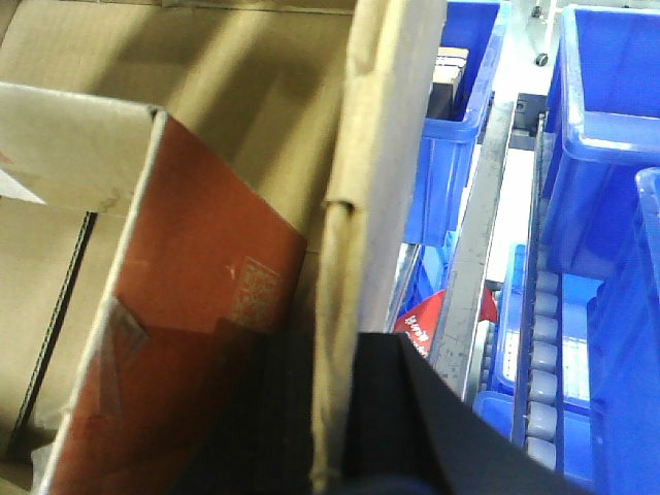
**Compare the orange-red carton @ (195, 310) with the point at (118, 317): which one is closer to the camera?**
the point at (118, 317)

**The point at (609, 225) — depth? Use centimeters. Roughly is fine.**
around 54 centimeters

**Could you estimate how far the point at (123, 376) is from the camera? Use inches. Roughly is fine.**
around 4 inches

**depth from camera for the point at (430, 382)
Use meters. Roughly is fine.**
around 0.09 meters

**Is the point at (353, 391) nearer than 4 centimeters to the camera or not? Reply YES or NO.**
NO

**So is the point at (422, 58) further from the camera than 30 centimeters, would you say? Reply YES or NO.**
NO

